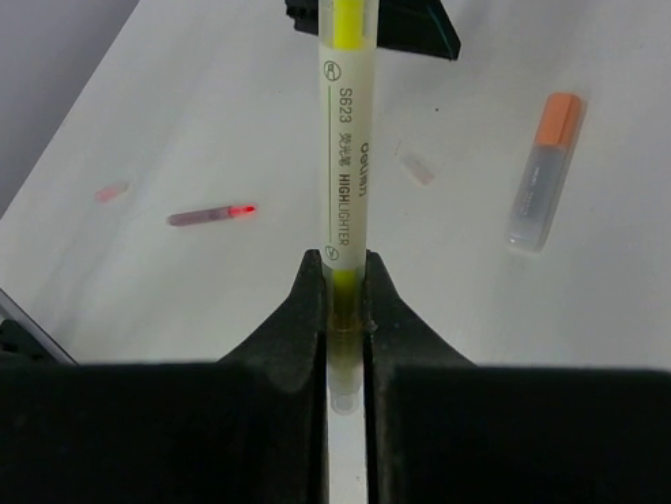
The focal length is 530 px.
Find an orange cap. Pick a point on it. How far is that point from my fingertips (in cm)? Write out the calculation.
Where the fingertips would meet: pixel (347, 265), depth ~ 14.9 cm
Orange cap: pixel (561, 117), depth ~ 37.1 cm
Ahead = object depth - fingertip depth = 37.1 - 14.9 = 22.2 cm
Right of the fingertips ~ 14.7 cm
Down from the fingertips ~ -7.2 cm
Distance = sqrt(ahead**2 + right**2 + down**2) = sqrt(22.2**2 + 14.7**2 + (-7.2)**2) = 27.6 cm
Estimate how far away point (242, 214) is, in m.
0.496
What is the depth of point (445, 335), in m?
0.362
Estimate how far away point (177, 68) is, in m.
0.648
